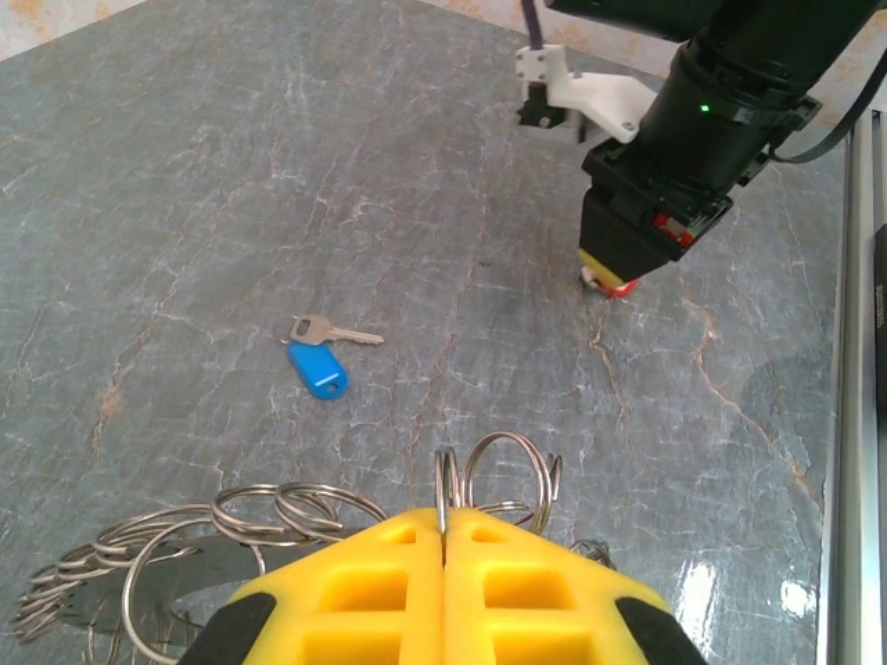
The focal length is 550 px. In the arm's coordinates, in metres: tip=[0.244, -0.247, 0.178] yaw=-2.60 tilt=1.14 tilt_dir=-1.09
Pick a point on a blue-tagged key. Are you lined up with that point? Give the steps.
Blue-tagged key: at (315, 363)
Spot straight below the gripper: below the picture
Gap right in the picture ≈ -0.056 m
Gap up in the picture ≈ 0.148 m
Picture right, in the arm's axes = (cos(yaw), sin(yaw)) = (cos(-2.60), sin(-2.60)) = (-0.857, -0.516)
Picture up, in the arm's axes = (-sin(yaw), cos(yaw)) = (0.516, -0.857)
Move = gap right × picture right + gap up × picture up = -0.056 × (-0.857, -0.516) + 0.148 × (0.516, -0.857) = (0.124, -0.098) m
Goal = tip + move = (0.244, -0.247) + (0.124, -0.098) = (0.368, -0.345) m
Distance to move = √(0.124² + (-0.098)²) = 0.158 m
Lined up (within 0.02 m)? 0.158 ≥ 0.02, so no
